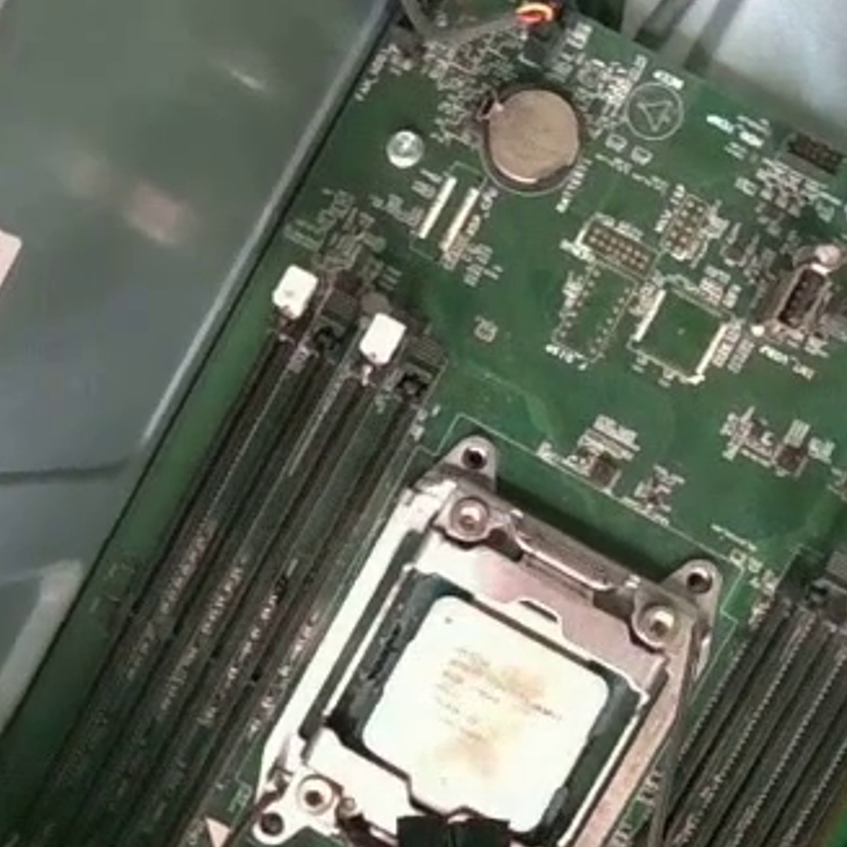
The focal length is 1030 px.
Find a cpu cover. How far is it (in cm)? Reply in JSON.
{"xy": [545, 576], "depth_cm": 22.0}
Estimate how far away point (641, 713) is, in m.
0.221
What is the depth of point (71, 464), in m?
0.189
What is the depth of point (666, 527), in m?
0.225
